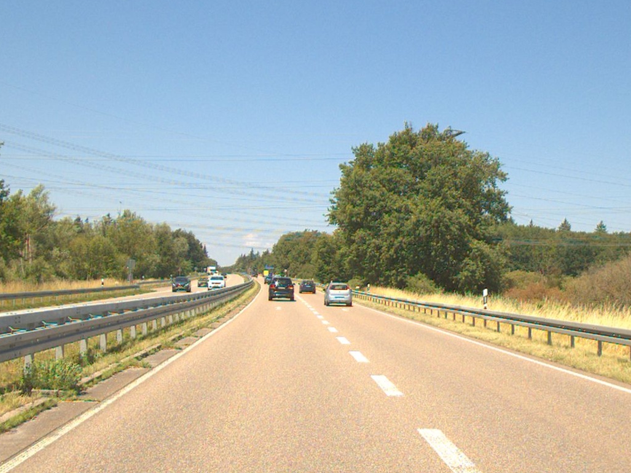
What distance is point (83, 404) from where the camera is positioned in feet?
40.7

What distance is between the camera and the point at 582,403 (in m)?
12.7

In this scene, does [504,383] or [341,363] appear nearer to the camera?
[504,383]

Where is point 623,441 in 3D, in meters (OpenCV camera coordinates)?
(3.02, 1.91, 9.59)

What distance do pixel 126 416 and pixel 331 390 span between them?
3669mm

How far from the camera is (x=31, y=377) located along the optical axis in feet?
43.6

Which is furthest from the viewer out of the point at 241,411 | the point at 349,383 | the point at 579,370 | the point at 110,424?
the point at 579,370

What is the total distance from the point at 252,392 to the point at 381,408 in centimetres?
247

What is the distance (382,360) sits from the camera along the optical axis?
65.2ft

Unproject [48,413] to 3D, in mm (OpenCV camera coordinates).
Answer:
(-3071, 1951, 11472)

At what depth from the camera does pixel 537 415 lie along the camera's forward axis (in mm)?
11512

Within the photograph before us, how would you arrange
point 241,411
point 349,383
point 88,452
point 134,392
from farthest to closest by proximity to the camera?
1. point 349,383
2. point 134,392
3. point 241,411
4. point 88,452

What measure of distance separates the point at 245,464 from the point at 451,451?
6.48ft

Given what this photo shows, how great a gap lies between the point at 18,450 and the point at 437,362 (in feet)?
38.6

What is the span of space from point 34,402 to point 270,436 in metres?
3.39

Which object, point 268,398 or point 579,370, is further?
point 579,370

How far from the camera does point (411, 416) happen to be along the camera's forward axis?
1128 centimetres

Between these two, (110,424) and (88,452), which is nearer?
(88,452)

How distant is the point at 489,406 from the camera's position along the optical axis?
12399 mm

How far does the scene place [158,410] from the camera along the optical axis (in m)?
11.8

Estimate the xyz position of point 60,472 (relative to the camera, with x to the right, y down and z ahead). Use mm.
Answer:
(-2025, 1794, 7892)

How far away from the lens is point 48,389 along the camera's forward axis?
517 inches

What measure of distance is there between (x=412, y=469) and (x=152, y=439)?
275 centimetres
